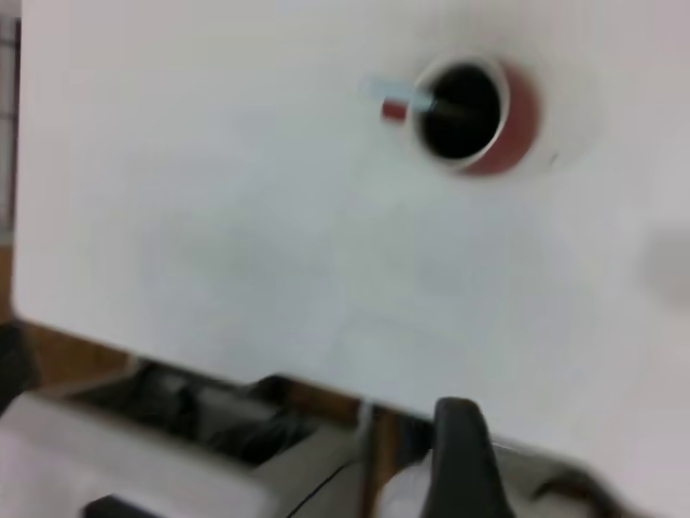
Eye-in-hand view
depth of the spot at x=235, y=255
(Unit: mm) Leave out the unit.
722
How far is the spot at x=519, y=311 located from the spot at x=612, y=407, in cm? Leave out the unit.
11
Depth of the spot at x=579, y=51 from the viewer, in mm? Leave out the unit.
531
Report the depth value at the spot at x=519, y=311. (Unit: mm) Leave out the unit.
575
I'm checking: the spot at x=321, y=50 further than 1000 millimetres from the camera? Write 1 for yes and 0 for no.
0
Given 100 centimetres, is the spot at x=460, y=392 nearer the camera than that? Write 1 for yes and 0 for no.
1
